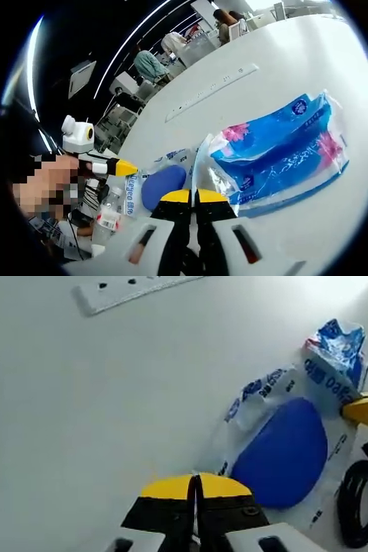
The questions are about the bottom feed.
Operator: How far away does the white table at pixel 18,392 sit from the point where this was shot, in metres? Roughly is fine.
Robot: Approx. 0.14m
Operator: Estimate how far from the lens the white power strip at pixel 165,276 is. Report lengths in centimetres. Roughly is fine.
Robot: Approx. 22cm
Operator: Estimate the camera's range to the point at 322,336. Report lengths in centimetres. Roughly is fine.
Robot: Approx. 24cm
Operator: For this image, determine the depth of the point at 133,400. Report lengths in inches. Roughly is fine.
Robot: Approx. 6in
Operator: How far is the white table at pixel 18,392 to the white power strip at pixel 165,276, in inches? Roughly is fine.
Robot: Approx. 8in
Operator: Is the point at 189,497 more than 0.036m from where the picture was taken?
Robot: Yes
